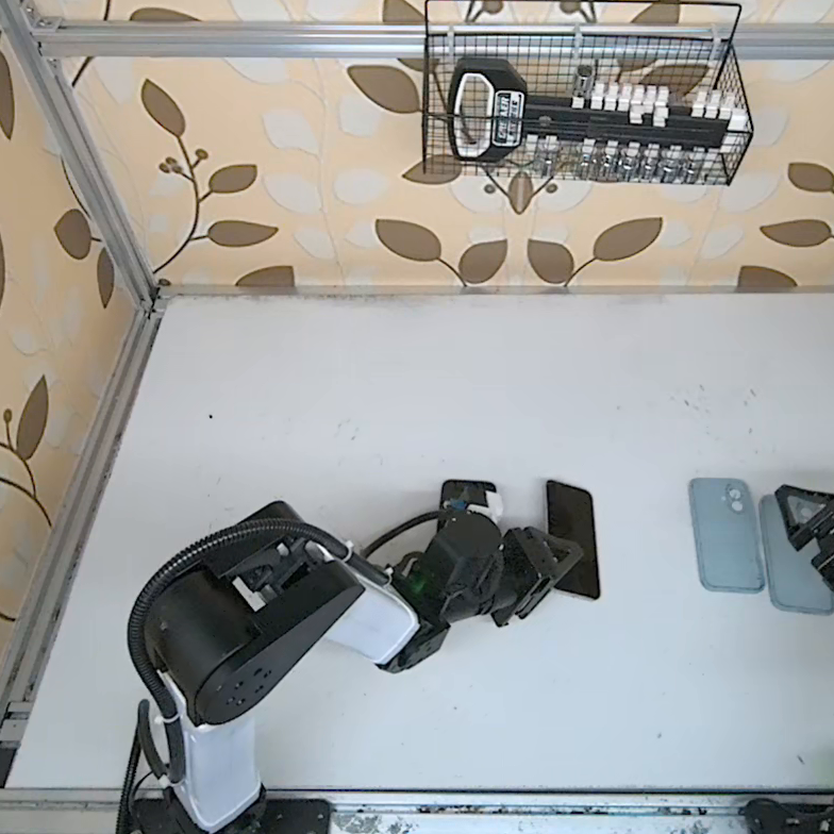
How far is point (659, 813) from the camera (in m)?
0.782
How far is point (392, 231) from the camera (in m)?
1.183
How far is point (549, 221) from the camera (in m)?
1.162
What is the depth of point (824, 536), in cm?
73.2
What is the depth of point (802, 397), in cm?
110.2
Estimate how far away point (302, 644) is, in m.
0.510
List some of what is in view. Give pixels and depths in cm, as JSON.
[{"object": "black tool with white bits", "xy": [606, 127], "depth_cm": 84.0}]
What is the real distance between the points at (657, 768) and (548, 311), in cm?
64.3
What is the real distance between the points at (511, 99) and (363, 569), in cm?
51.3
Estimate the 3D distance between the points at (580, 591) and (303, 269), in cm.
66.0
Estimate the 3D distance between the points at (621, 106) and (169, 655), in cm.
67.2
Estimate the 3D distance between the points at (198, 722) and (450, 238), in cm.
81.8
